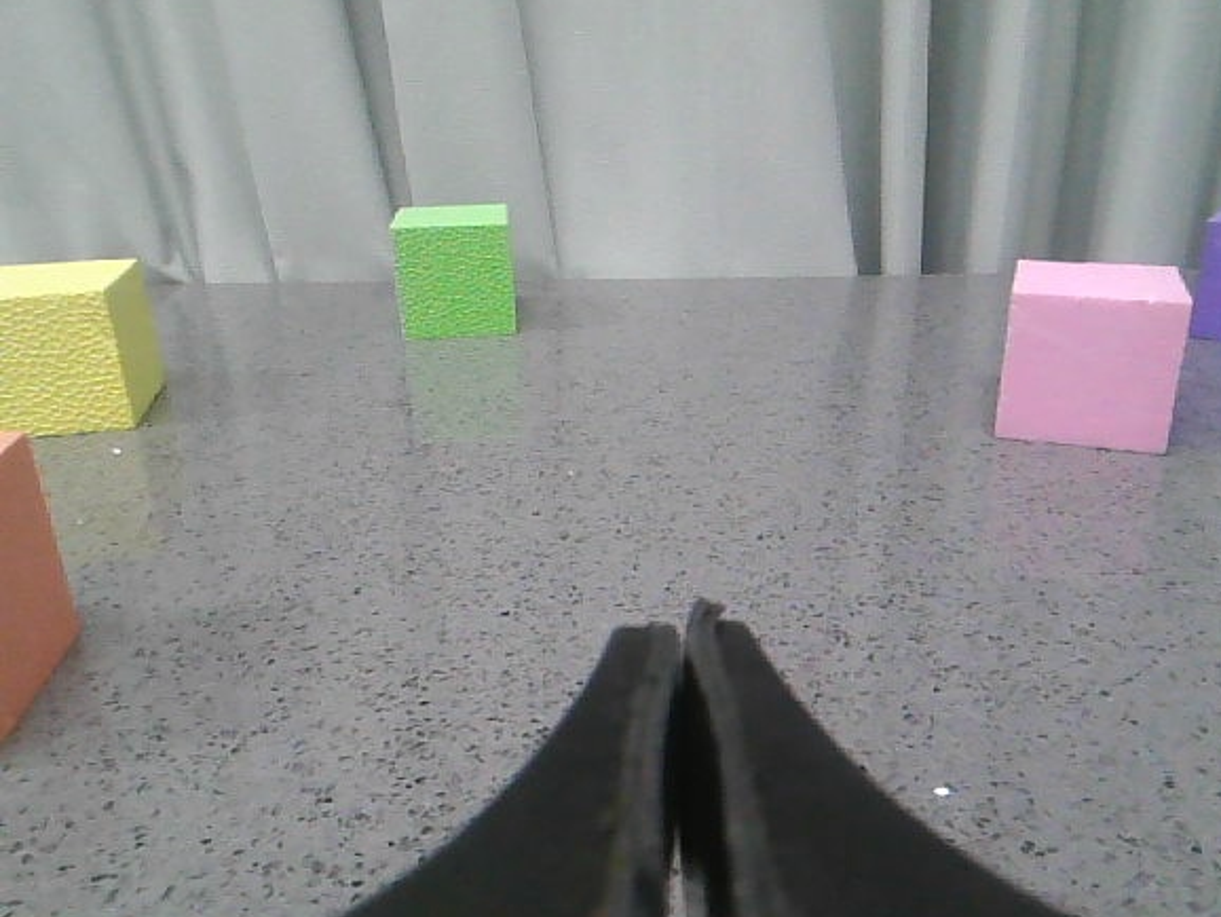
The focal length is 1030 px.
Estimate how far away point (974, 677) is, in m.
0.268
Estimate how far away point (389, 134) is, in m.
0.660
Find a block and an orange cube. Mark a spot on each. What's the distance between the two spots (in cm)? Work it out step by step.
Block: at (1095, 339), depth ≈ 39.0 cm
Orange cube: at (39, 624), depth ≈ 27.3 cm
Offset across the image ≈ 33.5 cm
Depth offset = 39.0 − 27.3 = 11.7 cm
Straight-line distance = √(offset across the image² + depth offset²) = √(33.5² + 11.7²) = 35.5 cm
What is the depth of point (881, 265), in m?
0.696
